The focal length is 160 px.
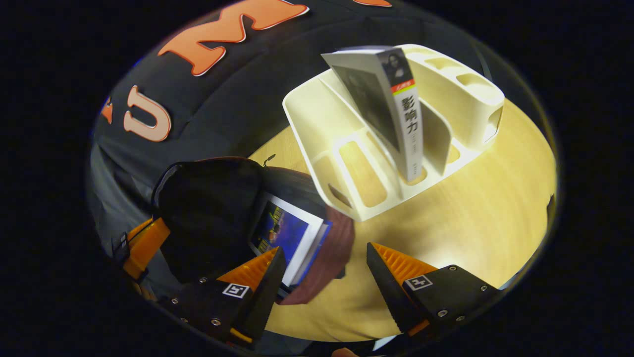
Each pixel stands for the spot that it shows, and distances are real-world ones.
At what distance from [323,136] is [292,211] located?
0.619 ft

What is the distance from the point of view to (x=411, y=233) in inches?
8.52

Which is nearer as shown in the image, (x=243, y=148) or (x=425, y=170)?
(x=425, y=170)

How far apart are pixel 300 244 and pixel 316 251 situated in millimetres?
30

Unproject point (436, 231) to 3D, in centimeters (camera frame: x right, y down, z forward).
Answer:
(18.9, 9.0, 19.3)

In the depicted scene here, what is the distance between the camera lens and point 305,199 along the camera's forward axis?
0.917 feet

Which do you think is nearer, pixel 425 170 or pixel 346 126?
pixel 425 170

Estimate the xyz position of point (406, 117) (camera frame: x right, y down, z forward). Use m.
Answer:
(0.078, -0.066, 0.116)

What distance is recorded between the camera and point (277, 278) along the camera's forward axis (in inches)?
4.21

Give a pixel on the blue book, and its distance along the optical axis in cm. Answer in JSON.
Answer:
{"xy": [287, 237], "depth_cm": 26.4}

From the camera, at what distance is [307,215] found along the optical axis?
264 mm

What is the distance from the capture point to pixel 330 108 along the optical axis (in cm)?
28.6

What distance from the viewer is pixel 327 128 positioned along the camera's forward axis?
324 millimetres

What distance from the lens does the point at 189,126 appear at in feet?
1.20

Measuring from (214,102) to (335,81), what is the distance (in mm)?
374

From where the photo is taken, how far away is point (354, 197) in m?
0.30

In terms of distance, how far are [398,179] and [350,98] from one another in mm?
190

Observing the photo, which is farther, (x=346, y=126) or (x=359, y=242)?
(x=346, y=126)
